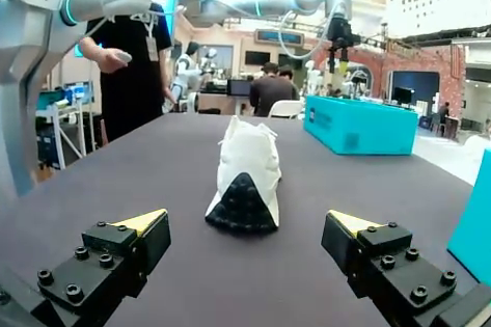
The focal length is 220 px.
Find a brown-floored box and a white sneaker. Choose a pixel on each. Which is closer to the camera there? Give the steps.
Brown-floored box: at (362, 130), depth: about 55.0 cm
White sneaker: at (245, 175), depth: about 22.4 cm
Compare the depths: 22.4 < 55.0
Closer: white sneaker
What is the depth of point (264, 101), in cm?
216.6
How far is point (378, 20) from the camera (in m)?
5.01
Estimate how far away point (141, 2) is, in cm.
45.9
